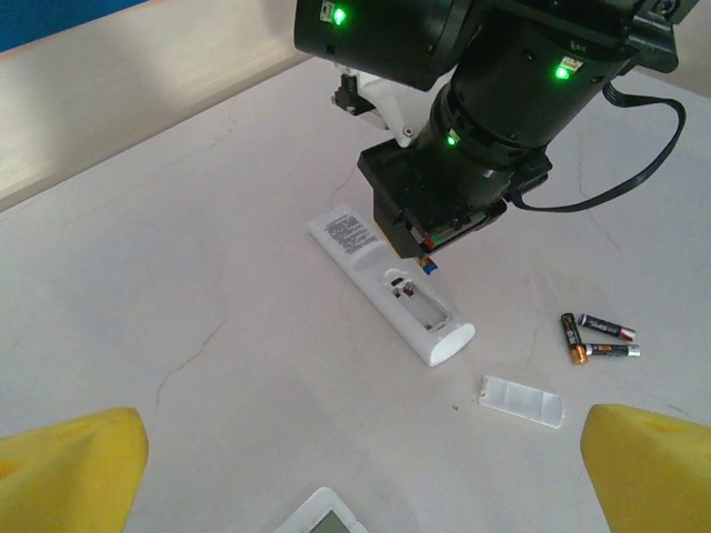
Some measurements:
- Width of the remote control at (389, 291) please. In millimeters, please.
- 46mm.
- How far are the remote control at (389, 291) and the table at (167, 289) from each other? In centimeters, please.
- 20.2cm.
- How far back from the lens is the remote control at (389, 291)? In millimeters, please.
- 368mm.
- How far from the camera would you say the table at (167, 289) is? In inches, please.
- 15.6in.
